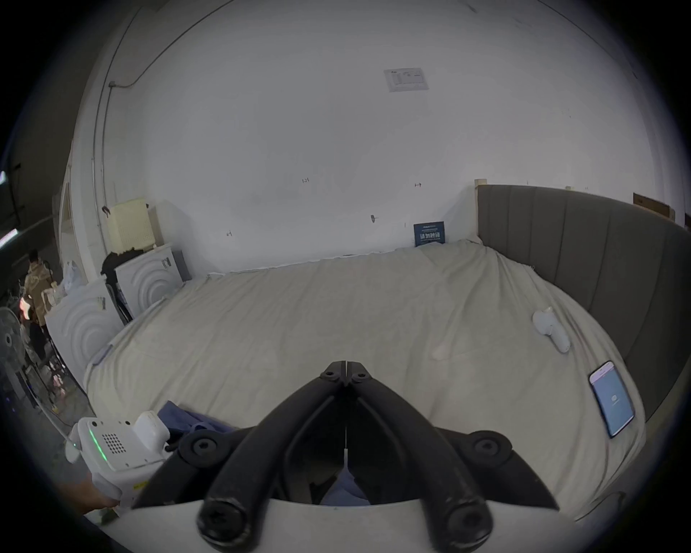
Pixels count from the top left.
- Find the distance between the surface at (497, 292) and the camera. Use centimetres.
- 48 centimetres
- Find the distance between the surface at (269, 161) and the camera. Use centimetres.
- 105 centimetres
- Find the distance between the surface at (218, 323) and the camera. Use centimetres.
- 63 centimetres
